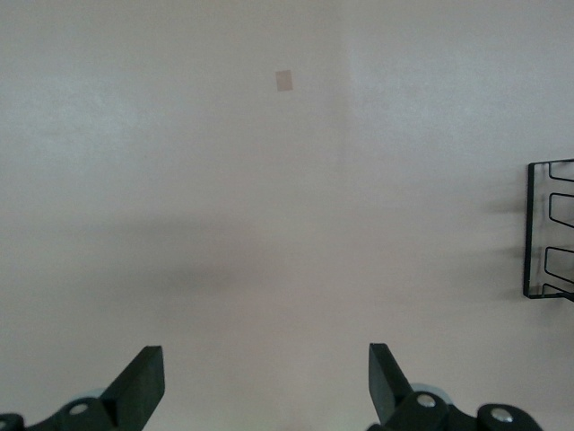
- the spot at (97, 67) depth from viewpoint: 53.5 centimeters
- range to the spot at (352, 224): 56.9 centimeters
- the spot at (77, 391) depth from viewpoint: 64.1 centimeters
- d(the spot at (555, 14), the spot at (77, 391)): 100.4 centimeters
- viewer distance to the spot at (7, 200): 57.8 centimeters
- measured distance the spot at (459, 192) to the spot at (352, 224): 17.8 centimeters
